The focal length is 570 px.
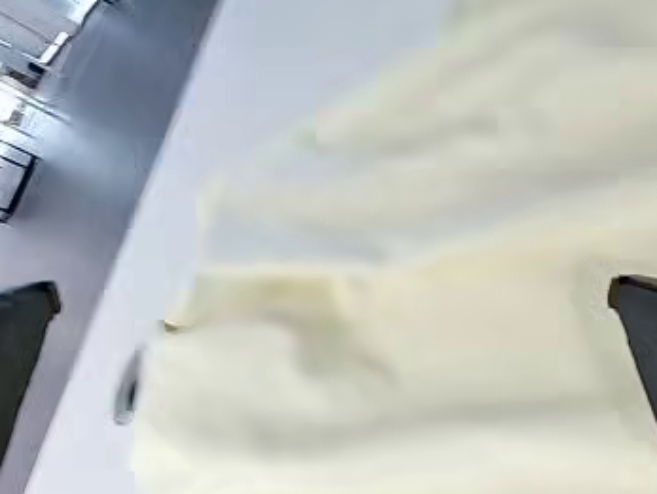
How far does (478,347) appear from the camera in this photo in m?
0.199

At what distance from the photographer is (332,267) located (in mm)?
291

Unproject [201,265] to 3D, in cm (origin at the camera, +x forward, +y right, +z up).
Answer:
(45.1, -9.7, -1.5)

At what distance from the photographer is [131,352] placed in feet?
1.611

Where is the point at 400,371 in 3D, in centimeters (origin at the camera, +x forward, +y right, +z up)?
(22.5, 2.9, -5.0)

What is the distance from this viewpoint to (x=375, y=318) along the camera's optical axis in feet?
0.827

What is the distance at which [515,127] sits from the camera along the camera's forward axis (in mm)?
231

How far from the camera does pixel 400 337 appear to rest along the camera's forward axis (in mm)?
234

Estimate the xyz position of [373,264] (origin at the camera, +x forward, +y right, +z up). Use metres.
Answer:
(0.265, 0.021, -0.008)

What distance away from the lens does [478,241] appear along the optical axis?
0.217 m

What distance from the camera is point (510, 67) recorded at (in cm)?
25.3

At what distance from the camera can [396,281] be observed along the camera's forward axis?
0.250 metres
